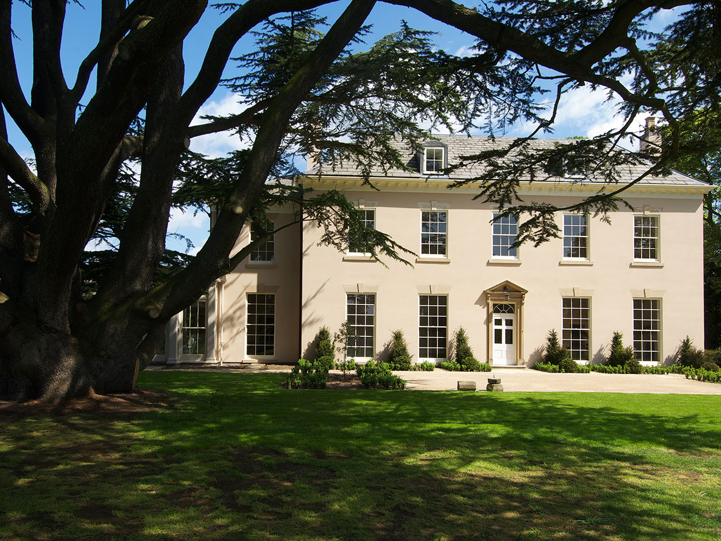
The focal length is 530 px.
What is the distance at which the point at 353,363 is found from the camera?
1901cm

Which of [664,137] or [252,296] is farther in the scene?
[252,296]

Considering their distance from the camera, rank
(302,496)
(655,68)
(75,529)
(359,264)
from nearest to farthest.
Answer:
1. (75,529)
2. (302,496)
3. (655,68)
4. (359,264)

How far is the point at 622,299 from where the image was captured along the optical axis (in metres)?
21.3

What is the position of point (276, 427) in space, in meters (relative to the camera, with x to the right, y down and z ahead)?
(-1.18, 2.20, 7.47)

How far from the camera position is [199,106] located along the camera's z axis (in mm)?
7633

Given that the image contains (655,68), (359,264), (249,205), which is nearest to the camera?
(249,205)

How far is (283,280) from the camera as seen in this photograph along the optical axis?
21.6 metres

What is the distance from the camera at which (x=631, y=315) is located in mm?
21244

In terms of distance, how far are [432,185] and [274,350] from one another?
29.7 ft

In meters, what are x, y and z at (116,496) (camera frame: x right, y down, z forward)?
(-2.02, 1.87, 4.40)

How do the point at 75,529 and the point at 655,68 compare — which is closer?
the point at 75,529

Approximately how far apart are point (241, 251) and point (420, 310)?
1270 cm

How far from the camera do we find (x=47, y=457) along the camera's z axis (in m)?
5.50

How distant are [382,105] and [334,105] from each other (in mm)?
945

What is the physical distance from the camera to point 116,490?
4529 millimetres

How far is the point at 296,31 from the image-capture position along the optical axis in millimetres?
10187

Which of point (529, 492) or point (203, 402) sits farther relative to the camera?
point (203, 402)

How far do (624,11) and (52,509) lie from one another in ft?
27.4

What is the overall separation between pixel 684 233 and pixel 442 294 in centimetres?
1032

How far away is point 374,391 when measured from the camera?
12346 millimetres

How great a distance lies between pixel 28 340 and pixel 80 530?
508cm

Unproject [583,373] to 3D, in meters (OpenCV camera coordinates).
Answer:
(8.33, 3.82, 19.90)
